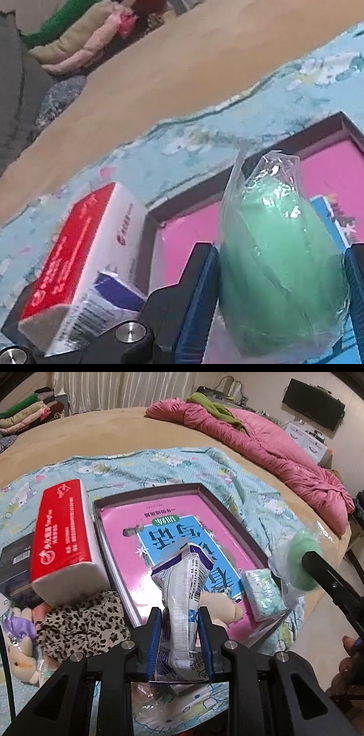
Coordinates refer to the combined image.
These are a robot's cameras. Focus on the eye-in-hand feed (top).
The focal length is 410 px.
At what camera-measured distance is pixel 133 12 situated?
1994 mm

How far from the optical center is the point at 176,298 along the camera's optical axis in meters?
0.097

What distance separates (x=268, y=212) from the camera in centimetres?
11.1

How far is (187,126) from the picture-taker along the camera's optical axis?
62.7cm

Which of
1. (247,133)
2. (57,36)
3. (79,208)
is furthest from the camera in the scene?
(57,36)

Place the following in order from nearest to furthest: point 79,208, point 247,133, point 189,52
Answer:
point 79,208 < point 247,133 < point 189,52

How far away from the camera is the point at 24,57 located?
1803 millimetres

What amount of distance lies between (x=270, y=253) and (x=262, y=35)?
0.778 m

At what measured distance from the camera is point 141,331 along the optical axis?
0.276 ft

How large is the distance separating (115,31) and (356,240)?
185.9 cm

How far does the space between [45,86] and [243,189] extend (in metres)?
1.892

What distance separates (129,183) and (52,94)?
129.2 centimetres

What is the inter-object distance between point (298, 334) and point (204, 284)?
2.8cm

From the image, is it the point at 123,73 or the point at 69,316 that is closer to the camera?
the point at 69,316

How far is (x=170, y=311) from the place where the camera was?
3.63 inches

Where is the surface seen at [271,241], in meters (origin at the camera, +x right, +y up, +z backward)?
(0.024, -0.016, -0.107)

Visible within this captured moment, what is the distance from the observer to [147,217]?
416 mm

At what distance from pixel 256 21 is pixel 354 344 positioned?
2.856ft

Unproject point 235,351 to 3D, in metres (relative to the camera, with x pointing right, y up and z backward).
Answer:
(0.014, -0.050, -0.113)

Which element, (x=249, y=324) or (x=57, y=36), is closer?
(x=249, y=324)

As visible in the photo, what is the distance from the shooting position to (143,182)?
1.916 ft

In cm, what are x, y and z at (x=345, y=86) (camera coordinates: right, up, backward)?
(19.0, 11.3, -44.5)

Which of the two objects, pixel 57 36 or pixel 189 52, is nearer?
pixel 189 52
